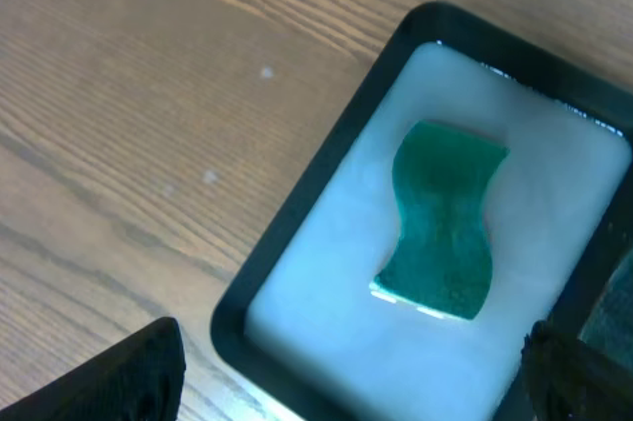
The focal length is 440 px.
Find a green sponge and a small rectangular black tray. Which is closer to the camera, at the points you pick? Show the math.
Green sponge: pixel (435, 274), depth ≈ 26.2 cm
Small rectangular black tray: pixel (438, 22), depth ≈ 29.8 cm
Comparison: 26.2 < 29.8
Answer: green sponge
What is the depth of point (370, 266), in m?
0.294
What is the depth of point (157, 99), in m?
0.339
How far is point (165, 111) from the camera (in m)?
0.337
